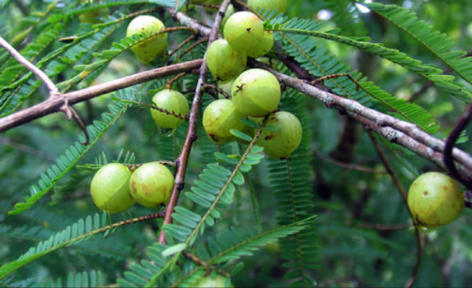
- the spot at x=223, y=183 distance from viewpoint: 29 cm
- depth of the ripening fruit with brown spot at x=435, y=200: 27 cm
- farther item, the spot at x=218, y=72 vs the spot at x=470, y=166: the spot at x=218, y=72
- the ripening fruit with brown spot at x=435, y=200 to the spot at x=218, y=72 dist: 15 cm
